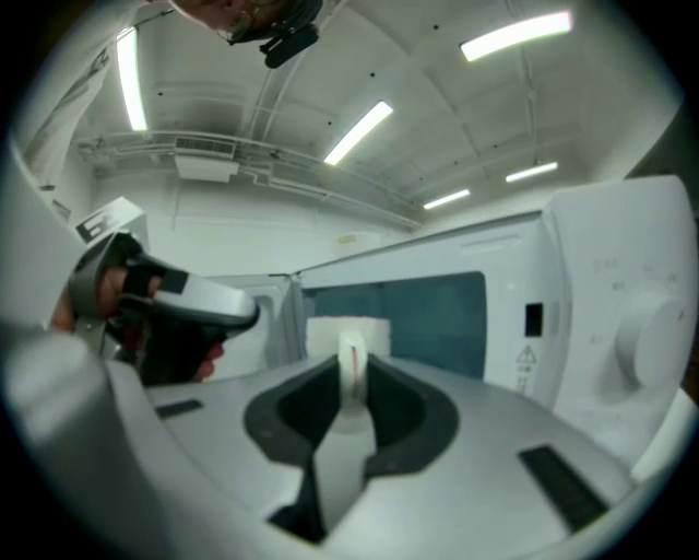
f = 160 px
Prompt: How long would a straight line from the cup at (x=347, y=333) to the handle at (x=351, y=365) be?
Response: Approximately 2 cm

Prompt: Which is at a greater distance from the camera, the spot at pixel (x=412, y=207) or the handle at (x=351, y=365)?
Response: The spot at pixel (x=412, y=207)

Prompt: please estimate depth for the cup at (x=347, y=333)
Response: Approximately 11 cm

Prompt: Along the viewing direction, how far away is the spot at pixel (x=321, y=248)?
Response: Approximately 343 cm

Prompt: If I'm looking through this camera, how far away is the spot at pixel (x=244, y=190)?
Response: Approximately 261 cm

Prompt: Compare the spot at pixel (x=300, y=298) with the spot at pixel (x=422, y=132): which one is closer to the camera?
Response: The spot at pixel (x=300, y=298)

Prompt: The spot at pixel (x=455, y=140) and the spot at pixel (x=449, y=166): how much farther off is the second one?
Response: Approximately 98 cm

